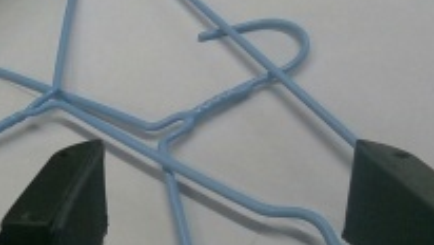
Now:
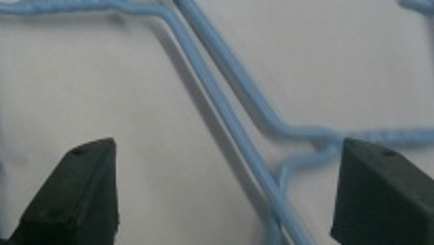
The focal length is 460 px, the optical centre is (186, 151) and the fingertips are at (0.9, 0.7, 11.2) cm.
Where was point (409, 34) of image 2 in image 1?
[213, 52]
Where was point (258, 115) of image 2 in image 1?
[137, 129]
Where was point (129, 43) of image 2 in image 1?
[45, 134]
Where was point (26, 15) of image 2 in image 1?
out of view
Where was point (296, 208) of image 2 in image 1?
[180, 161]
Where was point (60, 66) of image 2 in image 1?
[4, 165]
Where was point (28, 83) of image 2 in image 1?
out of view
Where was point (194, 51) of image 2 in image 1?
[86, 116]
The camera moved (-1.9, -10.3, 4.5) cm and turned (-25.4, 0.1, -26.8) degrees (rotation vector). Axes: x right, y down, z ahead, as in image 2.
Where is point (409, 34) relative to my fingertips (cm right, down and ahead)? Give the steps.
Match in image 1: (213, 52)
Lens distortion: small
Corrected for the turn = (213, 52) rotated by (25.4, -0.1, 26.8) degrees = (323, -162)
Disparity in y = -162 − 34 = -196 px
Pixels from centre = -162 − 151 = -313 px
Depth = (focal length × move down − pixels from centre × move ahead) / disparity = (460 × (-10.3) − (-313) × 4.5) / (-196) = (-4738 − (-1408.5)) / (-196) = -3329.5 / (-196) = 17.0 cm
Right of the camera = (x − centre x) × depth / focal length = (409 − 186) × 17.0 / 460 = 8.2 cm
Down from the camera = (y − centre y) × depth / focal length = (34 − 151) × 17.0 / 460 = -4.3 cm
From the fingertips = (right, down, depth) − fingertips = (8.2, -4.3, 17.0) − (0.9, 0.7, 11.2) = (7.3, -5.0, 5.8) cm
Between the fingers? no
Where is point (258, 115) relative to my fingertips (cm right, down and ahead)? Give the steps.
Match in image 1: (137, 129)
Lens distortion: small
Corrected for the turn = (137, 129) rotated by (25.4, -0.1, 26.8) degrees = (199, -111)
Disparity in y = -111 − 115 = -226 px
Pixels from centre = -111 − 151 = -262 px
Depth = (focal length × move down − pixels from centre × move ahead) / disparity = (460 × (-10.3) − (-262) × 4.5) / (-226) = (-4738 − (-1179)) / (-226) = -3559 / (-226) = 15.7 cm
Right of the camera = (x − centre x) × depth / focal length = (258 − 186) × 15.7 / 460 = 2.5 cm
Down from the camera = (y − centre y) × depth / focal length = (115 − 151) × 15.7 / 460 = -1.2 cm
From the fingertips = (right, down, depth) − fingertips = (2.5, -1.2, 15.7) − (0.9, 0.7, 11.2) = (1.6, -1.9, 4.5) cm
Between the fingers? no
